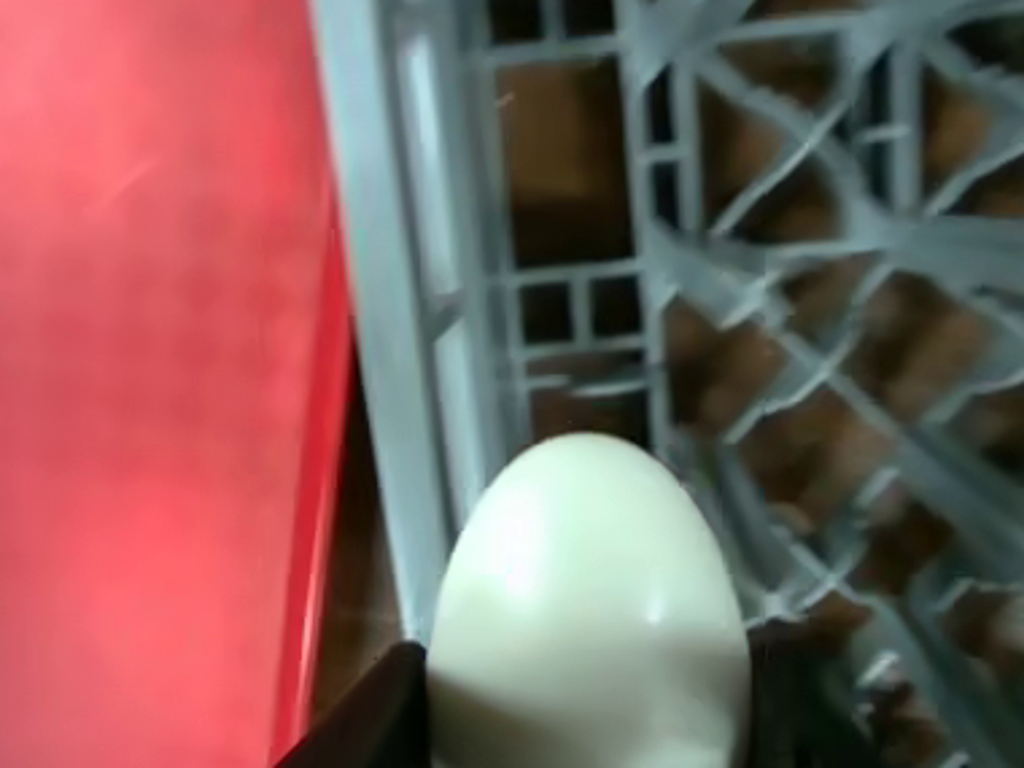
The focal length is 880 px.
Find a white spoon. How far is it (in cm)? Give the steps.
Position in the image: (588, 648)
Edge pixels: (432, 644), (745, 644)
Size in pixels = 745 - 432 = 313 px
Real size: about 3.3 cm
Distance = focal length * real size / size in pixels = 880 * 3.3 / 313 = 9.3 cm
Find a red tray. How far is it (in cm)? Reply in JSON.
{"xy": [39, 289], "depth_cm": 23.0}
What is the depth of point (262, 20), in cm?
21.5
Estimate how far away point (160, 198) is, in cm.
22.4
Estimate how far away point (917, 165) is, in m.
0.209
